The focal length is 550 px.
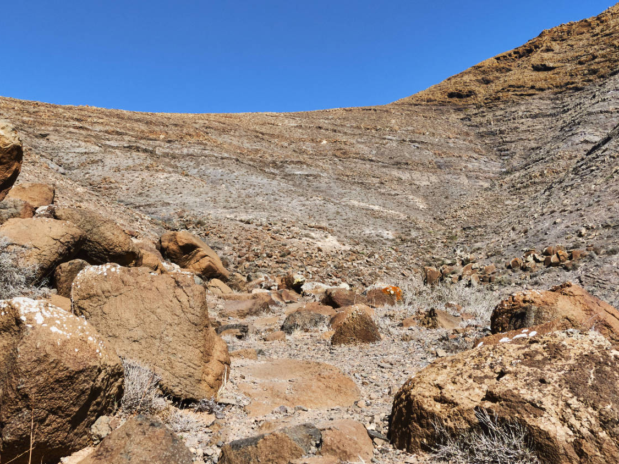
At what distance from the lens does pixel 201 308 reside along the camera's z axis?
4.87m

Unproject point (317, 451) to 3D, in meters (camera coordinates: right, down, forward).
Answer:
(0.04, 1.30, 3.35)

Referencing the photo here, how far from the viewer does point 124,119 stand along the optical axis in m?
26.3

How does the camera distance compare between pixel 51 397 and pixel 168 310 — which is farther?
pixel 168 310

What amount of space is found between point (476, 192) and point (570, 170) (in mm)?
4367

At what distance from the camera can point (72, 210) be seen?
21.5ft

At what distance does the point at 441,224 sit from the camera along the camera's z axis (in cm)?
1977

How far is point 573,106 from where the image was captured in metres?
35.1

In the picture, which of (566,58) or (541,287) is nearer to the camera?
(541,287)

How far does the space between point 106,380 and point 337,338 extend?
392 cm

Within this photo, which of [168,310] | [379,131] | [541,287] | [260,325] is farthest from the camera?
[379,131]

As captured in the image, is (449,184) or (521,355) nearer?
(521,355)

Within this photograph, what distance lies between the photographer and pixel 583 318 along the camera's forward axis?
16.7 ft

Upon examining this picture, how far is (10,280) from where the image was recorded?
520 cm

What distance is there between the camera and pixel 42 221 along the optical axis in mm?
5996

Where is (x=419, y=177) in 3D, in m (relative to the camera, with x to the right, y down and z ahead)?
(5.03, -2.55, 25.98)

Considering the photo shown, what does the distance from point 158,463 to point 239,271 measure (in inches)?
378

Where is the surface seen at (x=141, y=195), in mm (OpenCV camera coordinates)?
(-5450, -1167, 17246)

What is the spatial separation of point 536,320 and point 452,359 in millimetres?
1845

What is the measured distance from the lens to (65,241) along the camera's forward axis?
5.96 m

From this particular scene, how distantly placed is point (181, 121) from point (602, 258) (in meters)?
22.0

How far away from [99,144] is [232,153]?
5.71m

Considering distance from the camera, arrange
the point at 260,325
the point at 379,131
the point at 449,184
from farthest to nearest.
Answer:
1. the point at 379,131
2. the point at 449,184
3. the point at 260,325
